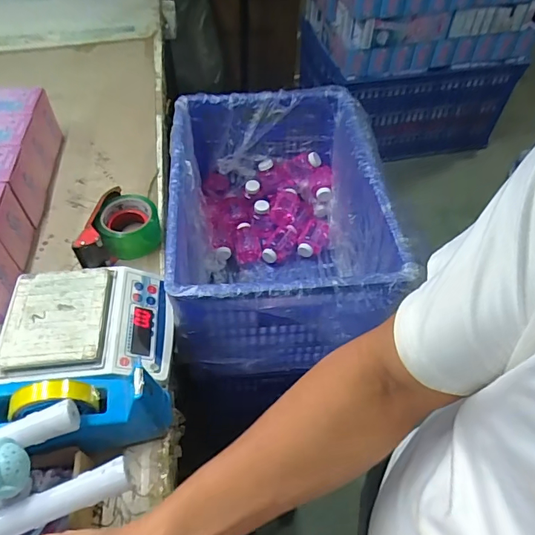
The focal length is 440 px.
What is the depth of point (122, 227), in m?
0.709
